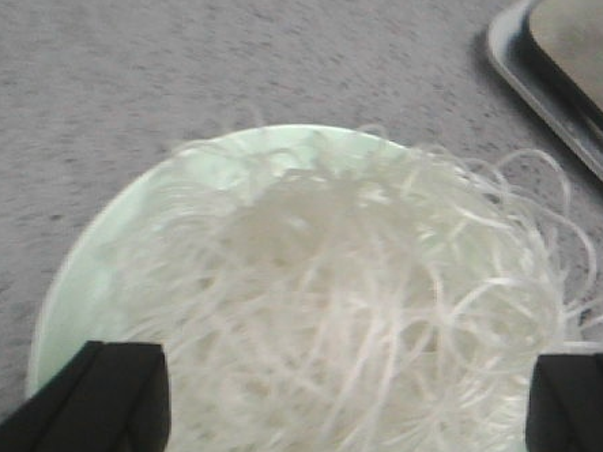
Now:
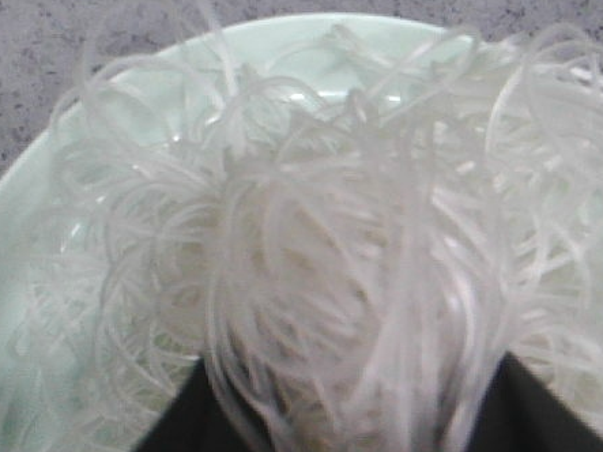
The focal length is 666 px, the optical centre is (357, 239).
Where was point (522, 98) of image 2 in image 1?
[422, 179]
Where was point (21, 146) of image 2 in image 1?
[115, 193]
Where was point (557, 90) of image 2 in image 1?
[444, 176]
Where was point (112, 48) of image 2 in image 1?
[176, 138]
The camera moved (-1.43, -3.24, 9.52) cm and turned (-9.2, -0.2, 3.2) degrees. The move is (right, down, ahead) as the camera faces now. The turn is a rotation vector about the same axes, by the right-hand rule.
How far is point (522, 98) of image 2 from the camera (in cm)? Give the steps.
Same point in image 1: (422, 179)
Lens distortion: small
With the camera's turn undone = (422, 179) rotated by (9.2, 0.2, -3.2) degrees = (420, 65)
Shift in x = 420 - 522 = -102 px
Pixels from centre = 420 - 357 = 63 px
Depth = (focal length × move right - pixels from centre × move ahead) / shift = (666 × (-1.43) - 63 × 9.52) / (-102) = (-952.38 - 599.76) / (-102) = -1552.14 / (-102) = 15.2 cm
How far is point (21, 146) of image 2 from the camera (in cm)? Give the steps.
Same point in image 1: (115, 193)
Lens distortion: small
With the camera's turn undone = (115, 193) rotated by (9.2, 0.2, -3.2) degrees = (107, 98)
Shift in x = 107 - 21 = 86 px
Pixels from centre = 107 - 357 = -250 px
Depth = (focal length × move right - pixels from centre × move ahead) / shift = (666 × (-1.43) - (-250) × 9.52) / 86 = (-952.38 - (-2380)) / 86 = 1427.62 / 86 = 16.6 cm
